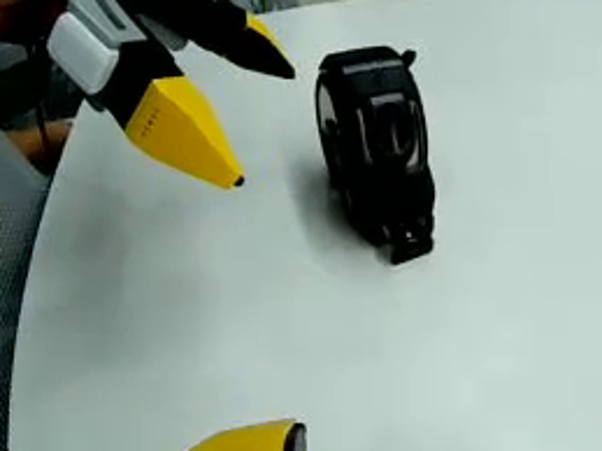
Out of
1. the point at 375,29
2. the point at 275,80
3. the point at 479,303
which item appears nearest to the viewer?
the point at 479,303

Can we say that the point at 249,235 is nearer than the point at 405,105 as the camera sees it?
No

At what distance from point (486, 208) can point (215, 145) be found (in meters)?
0.171

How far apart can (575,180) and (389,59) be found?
5.79 inches

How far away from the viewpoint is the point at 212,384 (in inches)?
8.40

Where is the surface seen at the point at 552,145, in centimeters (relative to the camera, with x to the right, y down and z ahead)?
(17.3, -5.6, 30.6)

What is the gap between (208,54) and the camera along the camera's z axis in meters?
0.494

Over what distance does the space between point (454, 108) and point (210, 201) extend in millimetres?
194

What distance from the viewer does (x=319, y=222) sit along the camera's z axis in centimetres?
28.1

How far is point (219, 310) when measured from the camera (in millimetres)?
244

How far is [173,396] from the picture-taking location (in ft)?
0.692

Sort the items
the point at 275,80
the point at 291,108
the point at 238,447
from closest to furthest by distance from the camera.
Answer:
the point at 238,447
the point at 291,108
the point at 275,80

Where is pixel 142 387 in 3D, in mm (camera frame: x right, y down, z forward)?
(-78, 74, 216)

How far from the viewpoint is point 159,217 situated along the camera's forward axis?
304mm

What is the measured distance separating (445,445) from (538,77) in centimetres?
34.1

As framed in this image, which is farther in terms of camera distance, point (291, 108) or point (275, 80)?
point (275, 80)

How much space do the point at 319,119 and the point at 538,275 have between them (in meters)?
0.152

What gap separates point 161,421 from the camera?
0.663ft

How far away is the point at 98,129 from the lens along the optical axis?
0.407 metres

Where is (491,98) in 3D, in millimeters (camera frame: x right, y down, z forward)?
(149, -102, 362)

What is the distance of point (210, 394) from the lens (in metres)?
0.210

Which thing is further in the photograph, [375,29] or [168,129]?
[375,29]

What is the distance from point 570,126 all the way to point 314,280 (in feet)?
0.754
